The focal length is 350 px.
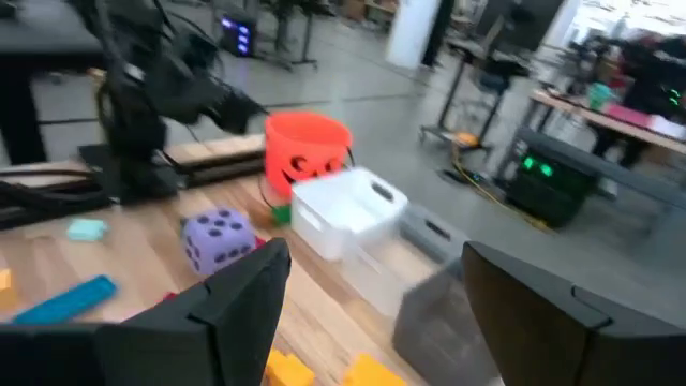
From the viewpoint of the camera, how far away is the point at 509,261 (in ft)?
0.291

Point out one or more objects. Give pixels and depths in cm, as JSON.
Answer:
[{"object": "grey bin", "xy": [440, 311], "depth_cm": 55.1}]

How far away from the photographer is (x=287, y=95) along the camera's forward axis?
3.977 metres

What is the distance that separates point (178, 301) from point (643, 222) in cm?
422.2

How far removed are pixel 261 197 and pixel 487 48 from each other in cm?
297.7

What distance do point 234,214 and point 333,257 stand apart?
18.2 cm

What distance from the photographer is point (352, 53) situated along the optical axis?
6.035 m

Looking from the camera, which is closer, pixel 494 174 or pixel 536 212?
pixel 536 212

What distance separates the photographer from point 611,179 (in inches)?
99.83

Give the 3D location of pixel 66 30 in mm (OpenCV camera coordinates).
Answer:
(-670, -397, 840)

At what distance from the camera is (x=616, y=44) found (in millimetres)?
2804

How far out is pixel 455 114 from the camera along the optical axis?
401.4 cm

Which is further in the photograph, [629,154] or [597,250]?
[629,154]

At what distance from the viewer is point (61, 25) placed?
0.870 meters

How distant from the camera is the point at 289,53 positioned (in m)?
5.026

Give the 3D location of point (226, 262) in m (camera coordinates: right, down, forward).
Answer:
(-0.162, 0.094, 0.484)

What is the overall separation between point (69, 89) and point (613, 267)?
15.212ft
